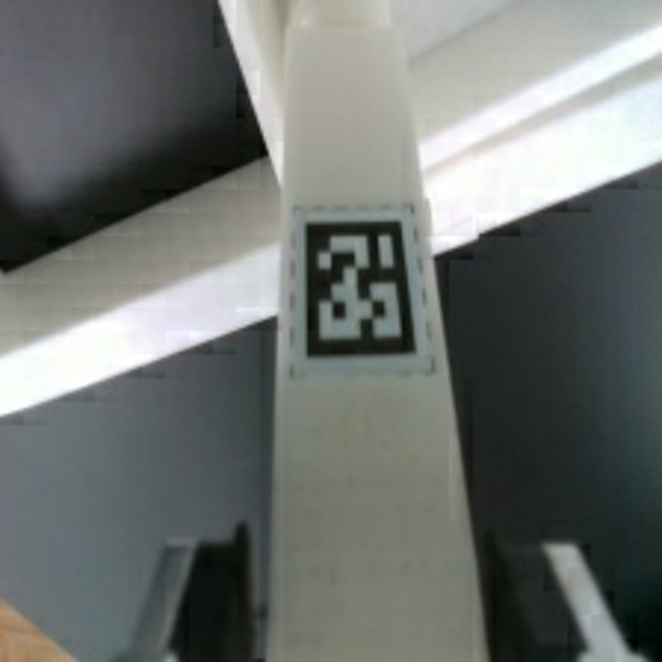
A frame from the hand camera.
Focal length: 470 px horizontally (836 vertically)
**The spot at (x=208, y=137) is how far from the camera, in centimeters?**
18.2 cm

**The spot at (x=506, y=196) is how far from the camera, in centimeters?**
16.1 cm

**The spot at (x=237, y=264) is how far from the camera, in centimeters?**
16.9 cm

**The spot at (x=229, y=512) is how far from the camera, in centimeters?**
31.5 cm

